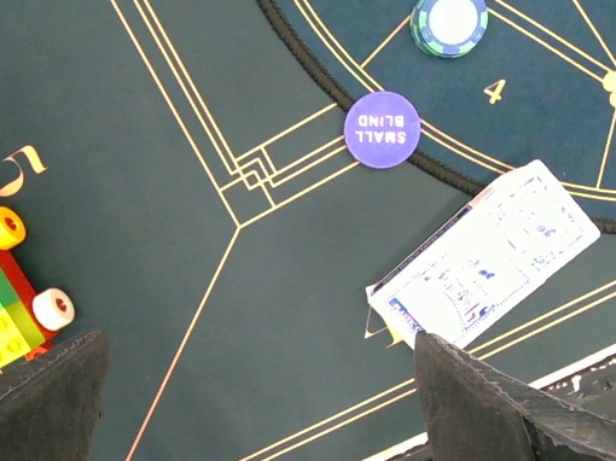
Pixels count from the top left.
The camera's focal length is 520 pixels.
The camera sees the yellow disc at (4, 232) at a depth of 34cm.
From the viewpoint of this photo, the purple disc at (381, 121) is 32cm away.
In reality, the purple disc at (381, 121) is 5cm wide.
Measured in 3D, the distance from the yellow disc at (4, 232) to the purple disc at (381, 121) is 26cm.
